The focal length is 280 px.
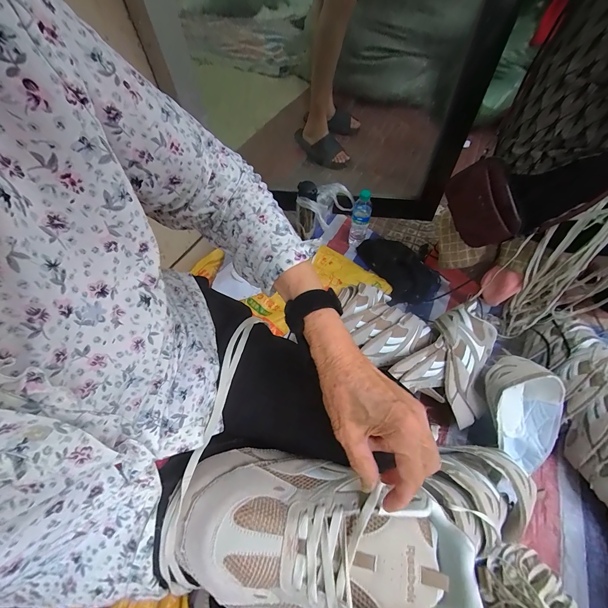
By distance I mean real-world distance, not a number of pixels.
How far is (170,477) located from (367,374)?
8.83 inches

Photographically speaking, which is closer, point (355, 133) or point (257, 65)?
point (355, 133)

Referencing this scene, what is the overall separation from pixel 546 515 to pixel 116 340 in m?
0.912

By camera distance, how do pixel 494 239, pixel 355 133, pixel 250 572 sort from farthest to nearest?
pixel 355 133 > pixel 494 239 > pixel 250 572

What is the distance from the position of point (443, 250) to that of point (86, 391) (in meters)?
0.926

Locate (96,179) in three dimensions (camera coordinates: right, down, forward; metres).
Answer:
(-0.134, -0.080, 0.180)

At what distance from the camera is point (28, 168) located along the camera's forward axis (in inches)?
6.12

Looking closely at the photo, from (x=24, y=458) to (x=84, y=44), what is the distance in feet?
0.835

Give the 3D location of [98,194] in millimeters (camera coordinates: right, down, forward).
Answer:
(-136, -72, 185)

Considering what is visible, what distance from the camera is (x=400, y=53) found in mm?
1669

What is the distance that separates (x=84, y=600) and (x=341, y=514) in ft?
0.817

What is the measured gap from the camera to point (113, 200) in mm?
193

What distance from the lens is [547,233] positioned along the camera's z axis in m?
0.650

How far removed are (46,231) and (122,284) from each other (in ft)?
0.200

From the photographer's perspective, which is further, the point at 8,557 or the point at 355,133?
the point at 355,133

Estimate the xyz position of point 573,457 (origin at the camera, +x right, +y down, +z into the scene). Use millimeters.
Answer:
(634, 360, 658)

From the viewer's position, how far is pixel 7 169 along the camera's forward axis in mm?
149

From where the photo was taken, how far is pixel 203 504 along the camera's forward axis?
0.258m

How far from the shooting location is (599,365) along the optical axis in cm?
65.4

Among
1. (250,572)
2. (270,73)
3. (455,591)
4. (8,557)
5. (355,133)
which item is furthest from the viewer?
(270,73)

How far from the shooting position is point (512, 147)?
2.065 feet

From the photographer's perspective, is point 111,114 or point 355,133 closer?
point 111,114

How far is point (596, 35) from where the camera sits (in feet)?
1.668
